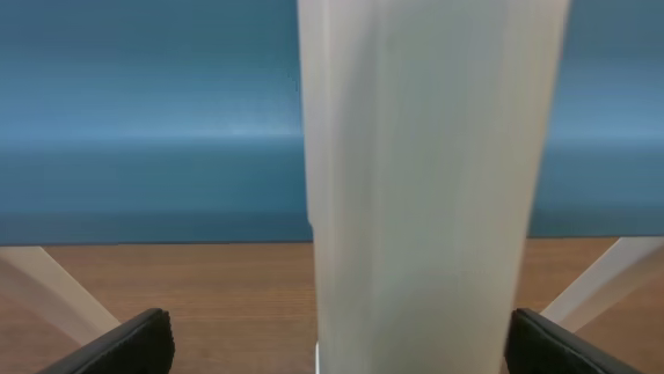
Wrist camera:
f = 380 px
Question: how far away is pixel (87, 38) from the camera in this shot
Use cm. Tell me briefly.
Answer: About 7.7cm from the camera.

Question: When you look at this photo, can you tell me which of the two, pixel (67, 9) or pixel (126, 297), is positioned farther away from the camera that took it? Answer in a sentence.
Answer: Pixel (126, 297) is the more distant one.

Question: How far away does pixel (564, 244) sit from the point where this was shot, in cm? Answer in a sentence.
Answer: Pixel (564, 244) sits about 37.9cm away.

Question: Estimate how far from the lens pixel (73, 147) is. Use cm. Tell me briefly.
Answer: Close to 7.8cm.

